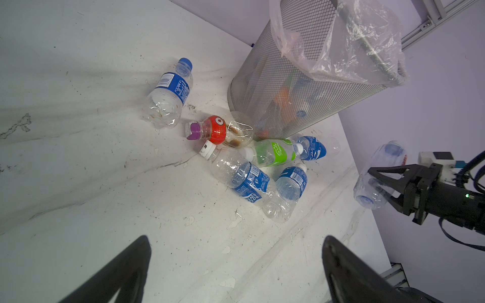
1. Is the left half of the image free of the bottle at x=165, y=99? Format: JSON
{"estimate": "no"}
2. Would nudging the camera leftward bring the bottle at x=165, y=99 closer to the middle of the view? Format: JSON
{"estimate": "yes"}
